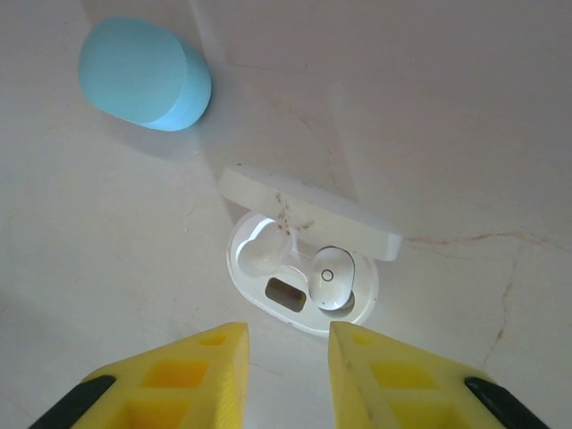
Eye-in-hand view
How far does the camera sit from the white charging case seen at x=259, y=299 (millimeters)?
133
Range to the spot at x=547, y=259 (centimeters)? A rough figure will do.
12
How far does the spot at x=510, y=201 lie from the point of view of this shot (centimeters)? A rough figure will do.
12
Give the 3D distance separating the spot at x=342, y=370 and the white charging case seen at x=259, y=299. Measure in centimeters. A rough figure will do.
6
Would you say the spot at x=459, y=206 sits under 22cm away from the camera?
yes
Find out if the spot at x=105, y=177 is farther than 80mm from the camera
yes
